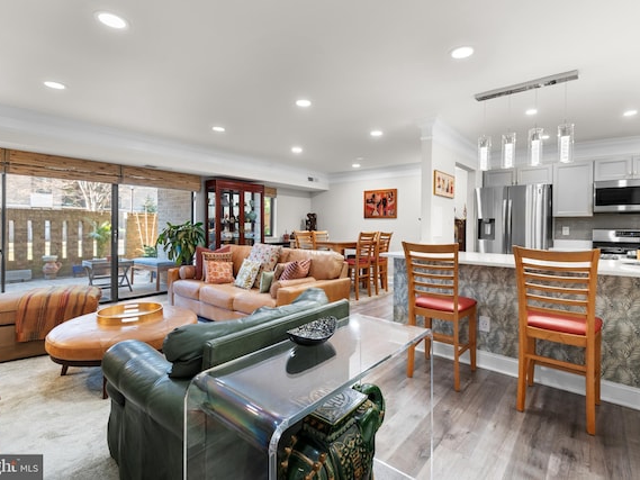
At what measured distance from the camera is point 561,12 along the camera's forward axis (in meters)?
1.85

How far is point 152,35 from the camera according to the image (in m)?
2.17

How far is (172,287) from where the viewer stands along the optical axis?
453 centimetres

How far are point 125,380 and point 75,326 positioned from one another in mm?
1517

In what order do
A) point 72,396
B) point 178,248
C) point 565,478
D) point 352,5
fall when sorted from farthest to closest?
point 178,248 → point 72,396 → point 352,5 → point 565,478

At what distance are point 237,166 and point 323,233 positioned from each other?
7.02 ft

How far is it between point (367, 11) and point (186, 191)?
16.2ft

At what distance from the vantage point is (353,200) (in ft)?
25.0

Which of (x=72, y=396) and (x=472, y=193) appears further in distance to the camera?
(x=472, y=193)

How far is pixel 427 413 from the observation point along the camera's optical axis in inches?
80.1

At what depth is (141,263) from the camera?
18.0 feet

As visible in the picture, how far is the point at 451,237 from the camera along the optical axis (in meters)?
4.41

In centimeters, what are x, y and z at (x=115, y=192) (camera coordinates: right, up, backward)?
(-315, 73, -499)

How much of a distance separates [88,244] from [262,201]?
121 inches

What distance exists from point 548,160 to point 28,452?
20.6ft

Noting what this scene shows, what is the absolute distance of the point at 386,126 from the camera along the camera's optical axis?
4065mm

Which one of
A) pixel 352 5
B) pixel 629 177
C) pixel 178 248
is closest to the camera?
pixel 352 5

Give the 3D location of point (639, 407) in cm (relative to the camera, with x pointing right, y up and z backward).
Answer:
(208, -109, -205)

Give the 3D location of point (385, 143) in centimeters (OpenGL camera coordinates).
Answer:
(100, 148, -490)

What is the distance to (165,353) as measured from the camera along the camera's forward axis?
46.6 inches

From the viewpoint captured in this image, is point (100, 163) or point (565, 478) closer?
point (565, 478)

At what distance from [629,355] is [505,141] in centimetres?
182

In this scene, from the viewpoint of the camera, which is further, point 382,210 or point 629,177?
point 382,210
